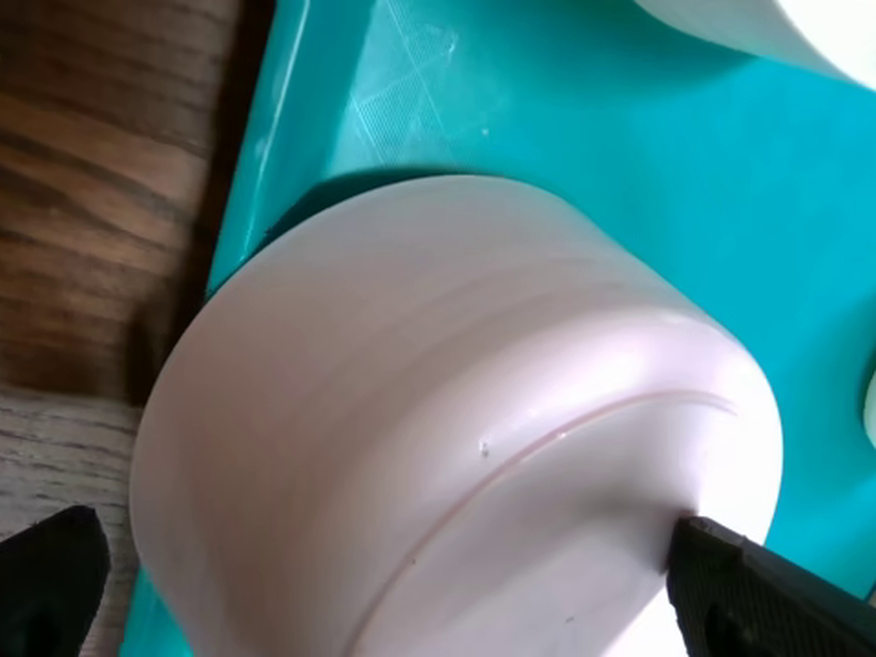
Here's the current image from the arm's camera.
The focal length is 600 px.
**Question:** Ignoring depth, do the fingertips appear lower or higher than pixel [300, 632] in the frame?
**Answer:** In the frame, the fingertips appear higher than pixel [300, 632].

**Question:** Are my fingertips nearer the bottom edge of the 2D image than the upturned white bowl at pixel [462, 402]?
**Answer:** Yes.

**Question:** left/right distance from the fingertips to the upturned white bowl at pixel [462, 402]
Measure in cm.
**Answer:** About 0.9 centimeters to the right.

